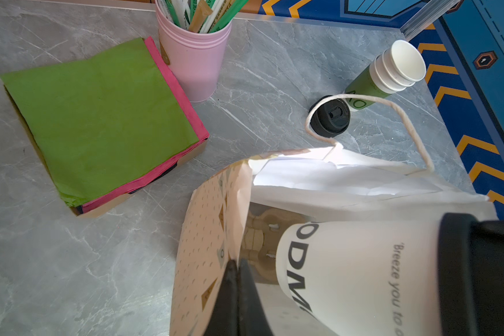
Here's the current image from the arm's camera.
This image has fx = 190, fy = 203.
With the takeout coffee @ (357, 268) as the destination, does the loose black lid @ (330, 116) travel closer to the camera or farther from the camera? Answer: closer
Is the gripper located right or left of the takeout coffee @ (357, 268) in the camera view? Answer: left
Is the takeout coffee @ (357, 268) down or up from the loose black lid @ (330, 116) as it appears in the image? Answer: down
